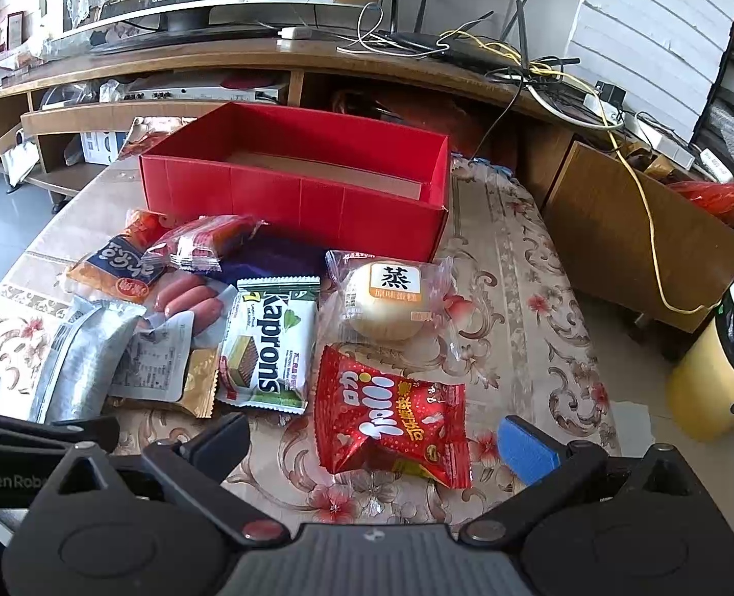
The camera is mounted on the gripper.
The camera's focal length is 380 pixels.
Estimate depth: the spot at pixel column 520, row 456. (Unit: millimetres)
Around 107 millimeters.
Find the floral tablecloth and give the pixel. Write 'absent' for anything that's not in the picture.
column 517, row 301
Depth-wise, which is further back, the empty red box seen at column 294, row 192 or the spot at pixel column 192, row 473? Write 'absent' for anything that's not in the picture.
The empty red box seen at column 294, row 192.
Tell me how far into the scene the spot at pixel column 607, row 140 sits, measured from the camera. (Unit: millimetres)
Around 457 millimeters.
